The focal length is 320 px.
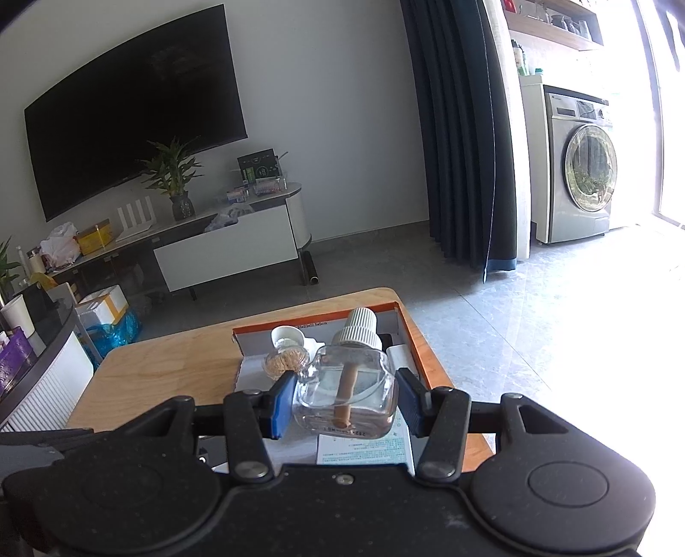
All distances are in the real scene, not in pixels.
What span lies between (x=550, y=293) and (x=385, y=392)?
123.6 cm

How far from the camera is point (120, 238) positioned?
131.5 cm

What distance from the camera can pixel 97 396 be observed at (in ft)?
1.282

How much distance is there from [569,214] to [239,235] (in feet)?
5.212

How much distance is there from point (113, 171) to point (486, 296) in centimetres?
185.1

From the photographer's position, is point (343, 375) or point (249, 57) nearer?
point (343, 375)

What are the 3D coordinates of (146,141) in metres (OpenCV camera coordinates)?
(-0.975, -0.781, 1.205)

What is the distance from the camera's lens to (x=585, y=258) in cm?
124.6

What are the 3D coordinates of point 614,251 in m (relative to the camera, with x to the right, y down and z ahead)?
(1.460, -0.265, 1.257)

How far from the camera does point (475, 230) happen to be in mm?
1193

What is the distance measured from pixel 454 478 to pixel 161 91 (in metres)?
1.732

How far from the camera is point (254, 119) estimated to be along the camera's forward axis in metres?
1.342

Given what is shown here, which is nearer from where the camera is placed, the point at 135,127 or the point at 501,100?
the point at 501,100

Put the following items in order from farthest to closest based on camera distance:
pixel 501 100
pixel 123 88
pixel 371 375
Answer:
pixel 123 88, pixel 501 100, pixel 371 375

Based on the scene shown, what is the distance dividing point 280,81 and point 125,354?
1.405 m

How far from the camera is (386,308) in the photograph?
0.405 meters

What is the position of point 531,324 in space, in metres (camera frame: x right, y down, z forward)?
(0.623, 0.083, 0.939)

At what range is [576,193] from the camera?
4.078 feet

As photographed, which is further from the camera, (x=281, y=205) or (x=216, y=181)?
(x=216, y=181)

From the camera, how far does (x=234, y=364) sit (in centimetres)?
42.3

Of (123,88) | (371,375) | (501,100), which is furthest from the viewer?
(123,88)

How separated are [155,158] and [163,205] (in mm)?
302

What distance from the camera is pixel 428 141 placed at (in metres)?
1.338
